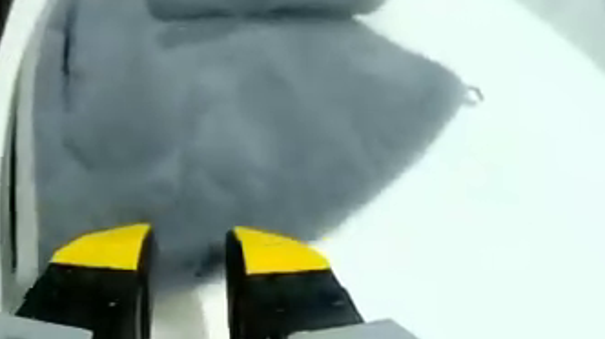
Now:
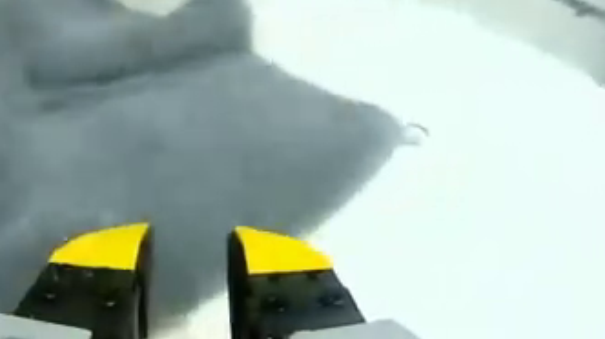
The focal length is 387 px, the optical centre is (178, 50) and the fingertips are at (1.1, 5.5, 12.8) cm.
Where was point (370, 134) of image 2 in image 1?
[440, 93]
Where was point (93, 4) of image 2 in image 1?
out of view
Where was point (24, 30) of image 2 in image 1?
out of view
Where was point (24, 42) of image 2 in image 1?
out of view
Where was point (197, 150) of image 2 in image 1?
[297, 98]
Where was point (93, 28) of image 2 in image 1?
out of view
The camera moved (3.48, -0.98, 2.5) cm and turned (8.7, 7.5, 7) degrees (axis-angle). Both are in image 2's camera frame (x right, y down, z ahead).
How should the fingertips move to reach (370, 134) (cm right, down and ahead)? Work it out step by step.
In image 1: (440, 93)
Lens distortion: too large to triangulate
Depth by eye ≈ 26.2 cm
Right of the camera ≈ 14.6 cm
Down from the camera ≈ 6.4 cm
From the fingertips = (right, down, depth) − fingertips = (14.6, 6.4, 26.2) − (1.1, 5.5, 12.8) = (13.5, 0.9, 13.4) cm
If I closed now, would that point be between the fingertips? no
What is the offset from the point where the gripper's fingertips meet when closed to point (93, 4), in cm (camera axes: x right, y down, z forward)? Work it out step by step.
In image 1: out of view, so can't triangulate
Depth by eye ≈ 34.0 cm
Right of the camera = (x − centre x) × depth / focal length = (93 − 178) × 34.0 / 387 = -7.5 cm
Down from the camera = (y − centre y) × depth / focal length = (4 − 50) × 34.0 / 387 = -4.0 cm
From the fingertips = (right, down, depth) − fingertips = (-7.5, -4.0, 34.0) − (1.1, 5.5, 12.8) = (-8.6, -9.5, 21.2) cm
If I closed now, would that point be between the fingertips? no
